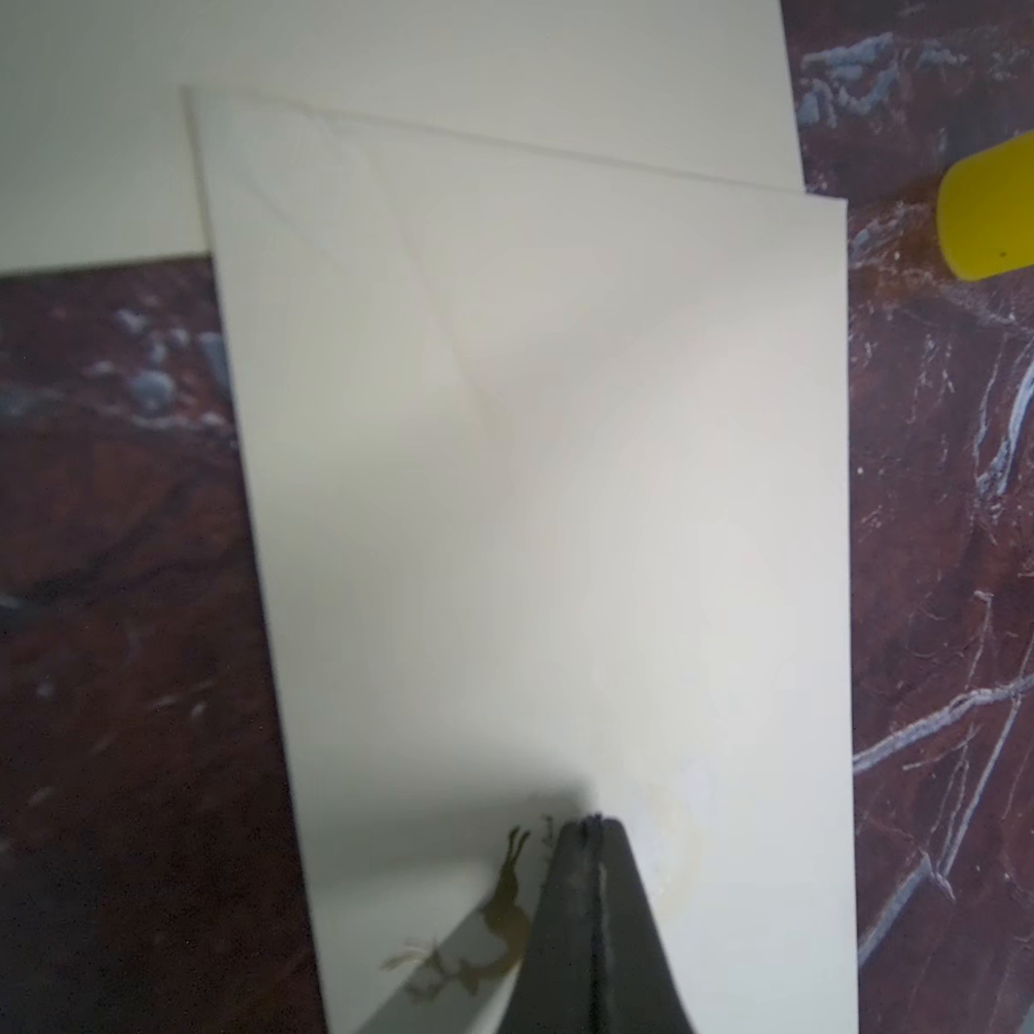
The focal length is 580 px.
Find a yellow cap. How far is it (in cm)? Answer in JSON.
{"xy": [1030, 199], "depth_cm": 11.8}
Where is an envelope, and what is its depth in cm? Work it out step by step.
Position in the image: (535, 342)
Edges: (518, 146), (530, 915)
Size in the image = √((530 − 518)² + (915 − 146)²) = 769 px
Real size ≈ 11.2 cm
Depth = focal length × real size ÷ size in the image = 580 × 11.2 ÷ 769 = 8.4 cm
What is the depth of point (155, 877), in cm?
7.1
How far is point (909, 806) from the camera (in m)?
0.146
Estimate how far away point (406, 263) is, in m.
0.079
